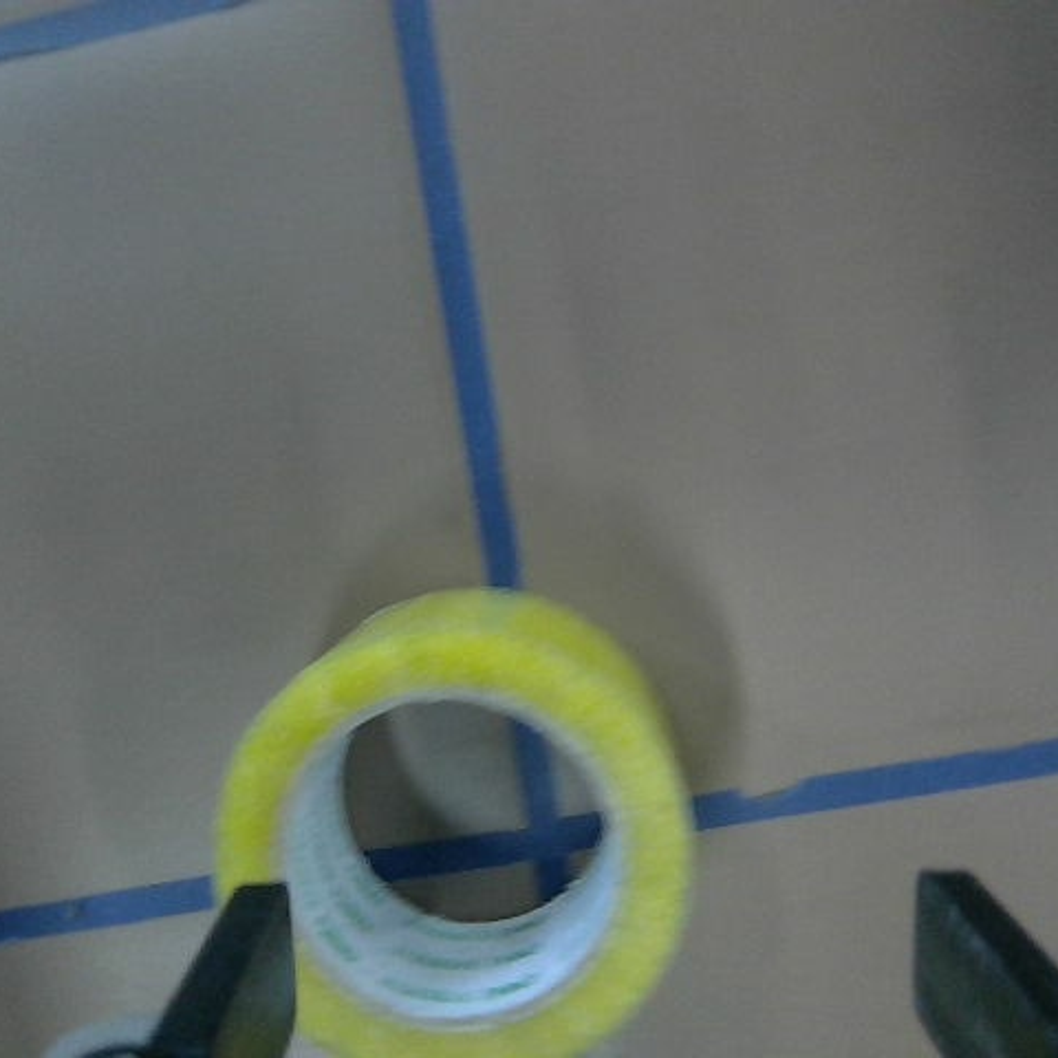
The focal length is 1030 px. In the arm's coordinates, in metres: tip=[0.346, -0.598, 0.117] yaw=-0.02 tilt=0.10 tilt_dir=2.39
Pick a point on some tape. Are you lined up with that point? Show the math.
Tape: at (400, 981)
Spot straight below the gripper: (598, 773)
Gap right in the picture ≈ -0.050 m
Gap up in the picture ≈ -0.058 m
Picture right, in the arm's axes = (cos(yaw), sin(yaw)) = (cos(-0.02), sin(-0.02)) = (1.000, -0.020)
Picture up, in the arm's axes = (-sin(yaw), cos(yaw)) = (0.020, 1.000)
Move = gap right * picture right + gap up * picture up = -0.050 * (1.000, -0.020) + (-0.058) * (0.020, 1.000) = (-0.051, -0.057) m
Goal = tip + move = (0.346, -0.598) + (-0.051, -0.057) = (0.295, -0.655) m
Distance to move = sqrt((-0.051)^2 + (-0.057)^2) = 0.076 m
Lined up (within 0.02 m)? 0.076 >= 0.02, so no
